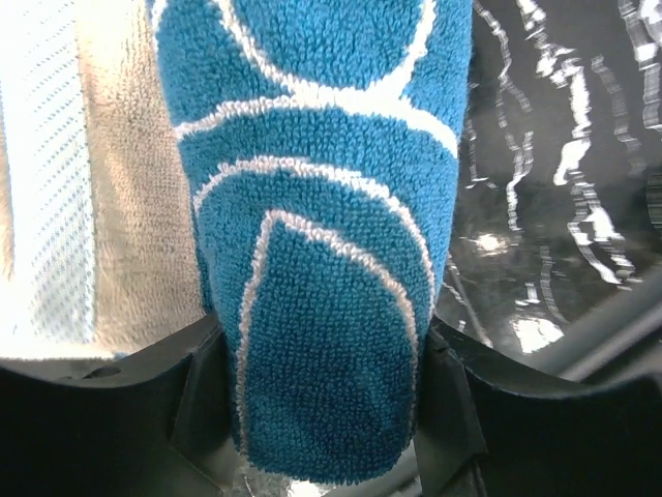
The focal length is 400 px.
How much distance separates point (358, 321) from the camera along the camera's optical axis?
90 mm

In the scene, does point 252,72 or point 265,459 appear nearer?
point 252,72

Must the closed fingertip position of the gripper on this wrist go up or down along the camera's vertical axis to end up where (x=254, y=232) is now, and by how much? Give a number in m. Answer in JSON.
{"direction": "up", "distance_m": 0.024}

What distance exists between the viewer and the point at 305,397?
0.313ft

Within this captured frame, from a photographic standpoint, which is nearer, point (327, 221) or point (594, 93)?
point (327, 221)

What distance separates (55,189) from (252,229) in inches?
3.03

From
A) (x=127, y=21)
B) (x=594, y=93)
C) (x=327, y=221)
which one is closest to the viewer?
(x=327, y=221)

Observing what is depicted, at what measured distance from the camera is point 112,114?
0.413 feet

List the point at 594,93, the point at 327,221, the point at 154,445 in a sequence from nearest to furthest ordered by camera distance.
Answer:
the point at 154,445, the point at 327,221, the point at 594,93

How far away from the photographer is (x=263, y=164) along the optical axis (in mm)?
84

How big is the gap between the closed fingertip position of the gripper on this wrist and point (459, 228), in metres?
0.070

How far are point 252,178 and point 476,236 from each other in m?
0.124

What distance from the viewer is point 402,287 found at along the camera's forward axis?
9.2cm

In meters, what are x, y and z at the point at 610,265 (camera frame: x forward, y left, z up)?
(0.200, -0.140, -0.007)

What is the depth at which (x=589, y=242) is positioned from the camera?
0.638ft

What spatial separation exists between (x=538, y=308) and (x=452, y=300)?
1.87 inches

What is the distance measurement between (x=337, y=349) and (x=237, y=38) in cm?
6.8

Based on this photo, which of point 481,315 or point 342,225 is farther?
point 481,315

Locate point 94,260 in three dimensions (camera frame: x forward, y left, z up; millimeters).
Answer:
(130, 77, -3)

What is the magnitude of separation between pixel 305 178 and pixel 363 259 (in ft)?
0.069

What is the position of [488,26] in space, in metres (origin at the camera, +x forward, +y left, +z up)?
(0.163, -0.064, 0.092)

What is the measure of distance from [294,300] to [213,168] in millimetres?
34

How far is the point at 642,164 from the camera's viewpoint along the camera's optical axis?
194 millimetres

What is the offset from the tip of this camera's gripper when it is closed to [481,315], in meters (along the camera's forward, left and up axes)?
(0.037, -0.071, -0.010)

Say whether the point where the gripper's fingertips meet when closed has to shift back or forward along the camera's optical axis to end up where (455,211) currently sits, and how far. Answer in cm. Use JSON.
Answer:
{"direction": "forward", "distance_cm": 2.5}

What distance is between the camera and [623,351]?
0.217 m

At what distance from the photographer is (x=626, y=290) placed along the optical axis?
206 millimetres
